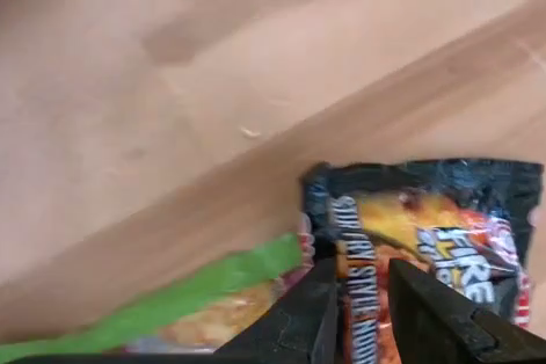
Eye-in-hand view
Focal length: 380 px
> Making a two-panel strip of the dark Fire Noodle packet at 441,250 and the green-edged packet at 128,325 arranged as they are in the photo, which panel goes on the left, the green-edged packet at 128,325 or the dark Fire Noodle packet at 441,250?
the green-edged packet
> Sweeping your gaze down the frame from its upper edge, which would you notice first, the green-edged packet at 128,325 or the dark Fire Noodle packet at 441,250?
the dark Fire Noodle packet
> If you cut out the green-edged packet at 128,325 and the dark Fire Noodle packet at 441,250 and pasted them in a row keeping their left-to-right order, which would be leftmost, the dark Fire Noodle packet at 441,250 or the green-edged packet at 128,325?
the green-edged packet
